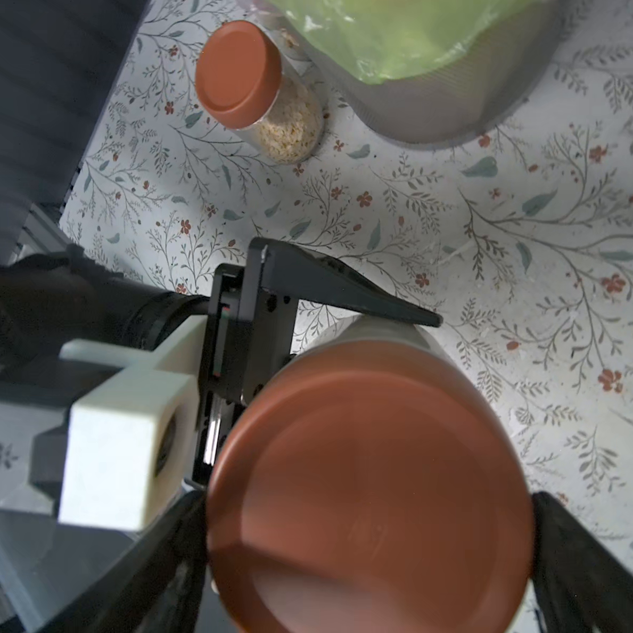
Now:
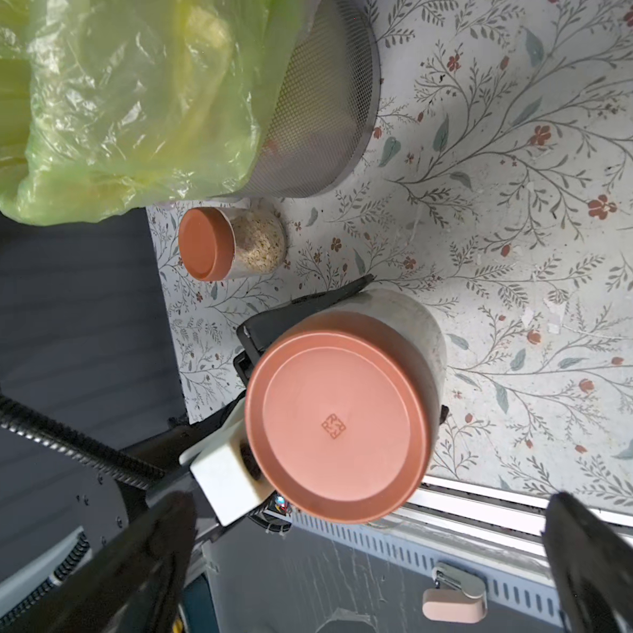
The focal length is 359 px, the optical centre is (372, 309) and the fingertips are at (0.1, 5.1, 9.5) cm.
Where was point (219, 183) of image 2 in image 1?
[356, 57]
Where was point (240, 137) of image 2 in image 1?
[427, 41]
